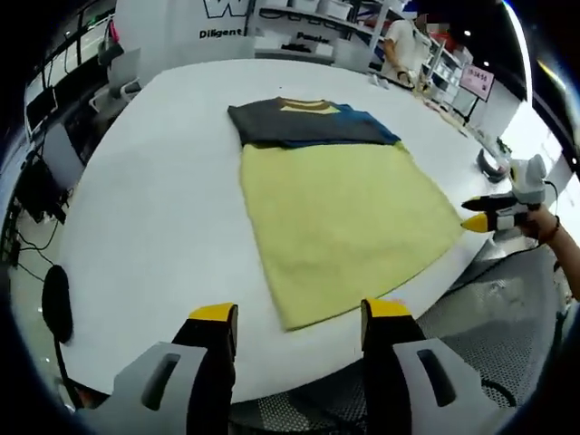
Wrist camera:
| less depth (the spot at (174, 96) vs the spot at (400, 115)) | the spot at (174, 96) |
| the spot at (351, 101) distance from viewpoint | 0.486 m |
| depth of the spot at (236, 295) | 0.153 m |
| the spot at (174, 96) / the spot at (258, 246) distance | 0.501 m |
